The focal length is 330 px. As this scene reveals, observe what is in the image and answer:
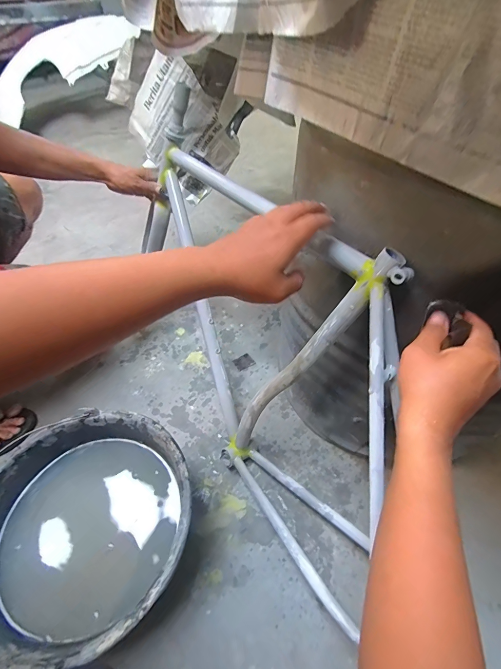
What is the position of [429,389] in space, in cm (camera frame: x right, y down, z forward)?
(16.0, 4.9, 29.4)

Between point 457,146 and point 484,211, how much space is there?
8.3cm

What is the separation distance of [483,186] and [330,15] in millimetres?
191

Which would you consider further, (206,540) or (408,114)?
(206,540)

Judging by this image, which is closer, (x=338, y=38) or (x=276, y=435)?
(x=338, y=38)

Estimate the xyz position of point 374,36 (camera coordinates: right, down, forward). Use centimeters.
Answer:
(10.6, -25.5, 28.1)

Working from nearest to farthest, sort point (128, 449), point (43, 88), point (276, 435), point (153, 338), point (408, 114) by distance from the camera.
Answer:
point (408, 114) → point (128, 449) → point (276, 435) → point (153, 338) → point (43, 88)

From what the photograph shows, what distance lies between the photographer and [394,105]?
0.962ft

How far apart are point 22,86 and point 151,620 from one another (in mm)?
2511

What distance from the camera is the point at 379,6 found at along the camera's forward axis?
10.54 inches

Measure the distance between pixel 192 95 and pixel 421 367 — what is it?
2.556ft

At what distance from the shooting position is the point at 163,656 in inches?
19.80

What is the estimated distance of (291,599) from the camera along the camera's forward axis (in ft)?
1.802

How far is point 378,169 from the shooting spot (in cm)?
35.5

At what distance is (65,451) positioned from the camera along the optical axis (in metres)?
0.567

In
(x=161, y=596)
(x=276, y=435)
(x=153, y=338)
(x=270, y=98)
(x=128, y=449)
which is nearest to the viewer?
(x=270, y=98)

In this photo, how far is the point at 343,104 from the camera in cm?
32.8

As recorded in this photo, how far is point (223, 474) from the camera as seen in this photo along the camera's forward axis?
2.264 ft

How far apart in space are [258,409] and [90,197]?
4.326 ft

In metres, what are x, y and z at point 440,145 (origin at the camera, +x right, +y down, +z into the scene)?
(0.164, -0.162, 0.283)

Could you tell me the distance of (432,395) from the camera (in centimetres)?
29.0

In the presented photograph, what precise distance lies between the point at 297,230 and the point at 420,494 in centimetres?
26.3

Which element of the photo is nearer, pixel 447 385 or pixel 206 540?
pixel 447 385
